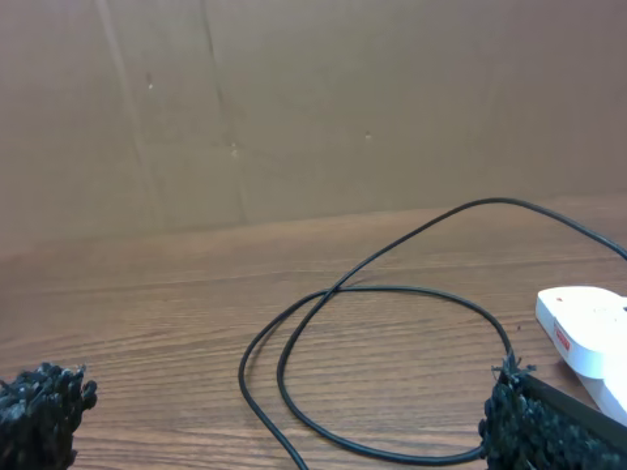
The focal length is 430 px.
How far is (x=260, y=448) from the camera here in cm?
29.6

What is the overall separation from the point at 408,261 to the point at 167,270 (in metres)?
0.31

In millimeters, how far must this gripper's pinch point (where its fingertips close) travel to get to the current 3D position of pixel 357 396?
253

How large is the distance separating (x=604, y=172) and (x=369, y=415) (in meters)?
0.50

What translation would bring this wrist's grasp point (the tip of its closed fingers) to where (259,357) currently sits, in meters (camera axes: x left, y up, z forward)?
(0.044, -0.076, 0.286)

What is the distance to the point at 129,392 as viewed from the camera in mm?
359

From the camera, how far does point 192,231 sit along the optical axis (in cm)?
66.3

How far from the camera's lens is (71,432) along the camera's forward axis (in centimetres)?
8.9

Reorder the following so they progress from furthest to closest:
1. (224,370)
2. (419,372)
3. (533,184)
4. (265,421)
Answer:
(533,184) → (224,370) → (419,372) → (265,421)

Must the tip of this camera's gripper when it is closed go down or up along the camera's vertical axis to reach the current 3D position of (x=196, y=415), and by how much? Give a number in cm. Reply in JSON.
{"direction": "down", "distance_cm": 10.8}

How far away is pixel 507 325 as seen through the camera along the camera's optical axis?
14.85 inches

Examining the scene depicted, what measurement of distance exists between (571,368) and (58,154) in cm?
70.6

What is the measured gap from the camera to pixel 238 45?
55.7 centimetres

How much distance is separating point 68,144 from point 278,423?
55.0 centimetres

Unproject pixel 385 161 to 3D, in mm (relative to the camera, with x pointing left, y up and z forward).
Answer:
(-102, 105, 608)

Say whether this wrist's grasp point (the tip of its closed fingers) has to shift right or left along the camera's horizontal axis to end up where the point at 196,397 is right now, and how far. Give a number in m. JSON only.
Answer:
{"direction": "left", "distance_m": 0.091}

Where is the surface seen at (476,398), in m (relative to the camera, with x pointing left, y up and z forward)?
(-0.117, -0.119, 0.313)

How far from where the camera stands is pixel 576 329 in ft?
0.96

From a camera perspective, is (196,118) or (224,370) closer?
(224,370)

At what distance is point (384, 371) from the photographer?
347 mm

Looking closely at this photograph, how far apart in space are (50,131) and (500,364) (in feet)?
2.20

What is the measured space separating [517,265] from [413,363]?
186mm

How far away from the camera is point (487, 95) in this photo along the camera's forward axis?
0.56 meters

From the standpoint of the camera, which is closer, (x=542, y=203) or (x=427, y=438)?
(x=427, y=438)

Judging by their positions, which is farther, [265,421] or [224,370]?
[224,370]

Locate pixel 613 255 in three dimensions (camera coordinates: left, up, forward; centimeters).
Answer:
(-30.8, -2.1, 45.1)

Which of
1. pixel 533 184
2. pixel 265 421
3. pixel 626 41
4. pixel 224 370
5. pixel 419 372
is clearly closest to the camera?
pixel 265 421
